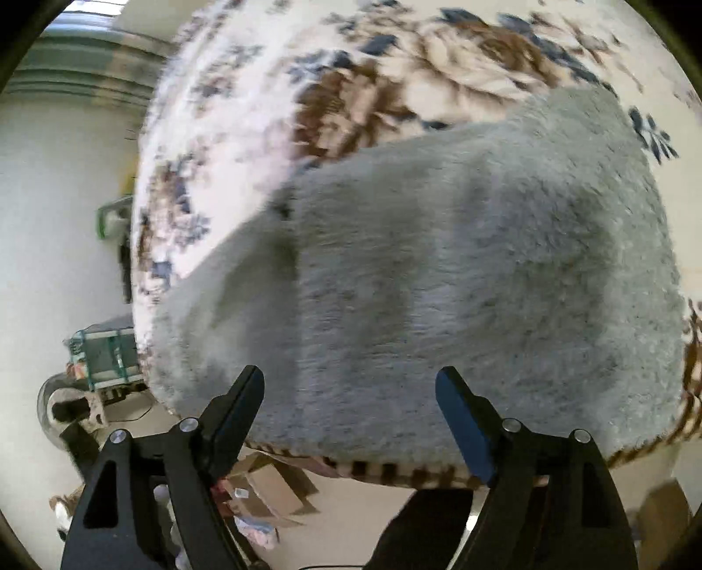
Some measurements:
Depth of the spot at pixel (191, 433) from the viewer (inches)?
The camera is 2.4in from the spot at pixel (191, 433).
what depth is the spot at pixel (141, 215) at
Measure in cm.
About 53.7cm.
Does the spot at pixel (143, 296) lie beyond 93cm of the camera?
no
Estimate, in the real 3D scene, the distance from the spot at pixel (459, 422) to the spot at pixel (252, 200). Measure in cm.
About 30.3cm apart.
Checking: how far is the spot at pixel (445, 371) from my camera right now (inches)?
About 4.0in.
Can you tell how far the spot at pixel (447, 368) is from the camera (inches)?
Maybe 4.1in.
